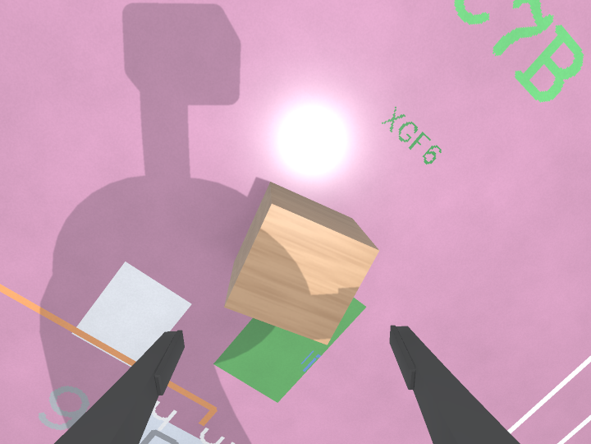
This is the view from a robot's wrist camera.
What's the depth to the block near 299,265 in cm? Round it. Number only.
12
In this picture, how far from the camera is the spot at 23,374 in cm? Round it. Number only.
17
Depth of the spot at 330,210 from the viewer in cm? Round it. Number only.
15
